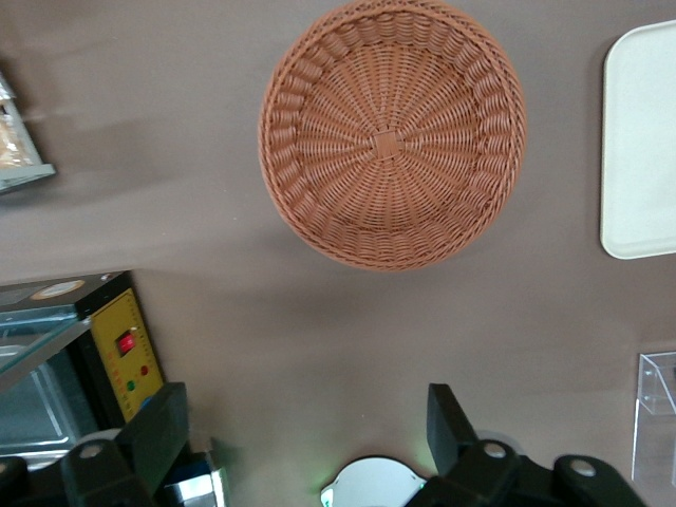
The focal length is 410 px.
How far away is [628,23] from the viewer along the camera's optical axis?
444mm

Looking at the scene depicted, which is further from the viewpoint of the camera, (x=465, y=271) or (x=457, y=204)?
(x=465, y=271)

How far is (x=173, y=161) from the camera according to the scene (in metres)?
0.53

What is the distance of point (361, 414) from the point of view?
0.63 meters

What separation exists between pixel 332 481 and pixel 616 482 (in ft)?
2.19

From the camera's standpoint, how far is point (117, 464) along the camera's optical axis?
0.335 feet

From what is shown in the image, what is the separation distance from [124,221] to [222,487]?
42.6 centimetres

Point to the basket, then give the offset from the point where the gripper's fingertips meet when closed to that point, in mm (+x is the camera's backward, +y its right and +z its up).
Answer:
(390, 132), offset (-318, 70, 201)

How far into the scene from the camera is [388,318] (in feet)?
1.89

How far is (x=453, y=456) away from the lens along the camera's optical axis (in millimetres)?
115

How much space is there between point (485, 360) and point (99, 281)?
1.779 ft

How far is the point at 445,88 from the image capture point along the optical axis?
18.23 inches

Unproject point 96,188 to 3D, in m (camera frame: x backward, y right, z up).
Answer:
(-0.547, -0.328, 0.095)

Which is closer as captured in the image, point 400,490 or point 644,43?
point 644,43

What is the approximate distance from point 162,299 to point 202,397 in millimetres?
173

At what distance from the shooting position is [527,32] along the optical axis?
1.484ft

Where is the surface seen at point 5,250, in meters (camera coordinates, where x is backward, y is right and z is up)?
(-0.586, -0.482, 0.012)

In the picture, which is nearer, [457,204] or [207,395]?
[457,204]
